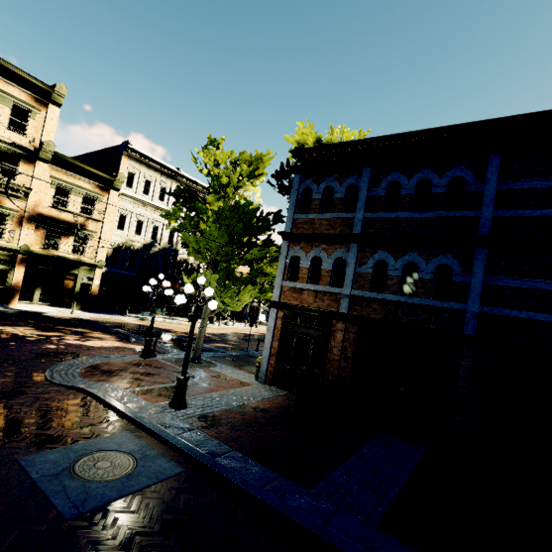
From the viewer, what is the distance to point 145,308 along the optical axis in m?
30.4

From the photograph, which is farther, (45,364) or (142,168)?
(142,168)

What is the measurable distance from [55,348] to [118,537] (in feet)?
38.3

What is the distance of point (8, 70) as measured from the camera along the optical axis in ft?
68.2

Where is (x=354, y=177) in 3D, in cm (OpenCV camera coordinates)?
(295, -365, 1192)

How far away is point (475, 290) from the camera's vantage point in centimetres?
892

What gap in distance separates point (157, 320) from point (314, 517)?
25.0 metres

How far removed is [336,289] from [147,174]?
2475cm

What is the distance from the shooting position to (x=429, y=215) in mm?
10085

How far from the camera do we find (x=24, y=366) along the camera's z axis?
10645 mm

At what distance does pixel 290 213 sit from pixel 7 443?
10794 mm

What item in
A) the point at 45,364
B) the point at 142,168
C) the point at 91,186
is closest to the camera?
the point at 45,364

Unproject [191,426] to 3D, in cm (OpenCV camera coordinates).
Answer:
(-205, 369, 767)

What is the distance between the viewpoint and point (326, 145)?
1243cm

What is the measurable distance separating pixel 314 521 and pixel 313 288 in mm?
7987

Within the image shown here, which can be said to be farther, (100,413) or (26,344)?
(26,344)

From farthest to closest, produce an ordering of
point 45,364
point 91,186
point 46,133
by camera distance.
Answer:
point 91,186
point 46,133
point 45,364

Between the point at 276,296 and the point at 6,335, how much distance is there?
12148 mm

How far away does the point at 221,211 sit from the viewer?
44.0ft

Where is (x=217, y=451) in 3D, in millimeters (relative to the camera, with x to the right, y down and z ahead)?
(-1237, 3745, 6654)

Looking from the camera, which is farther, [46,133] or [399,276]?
[46,133]

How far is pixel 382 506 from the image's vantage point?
219 inches

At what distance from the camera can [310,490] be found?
5.76 metres
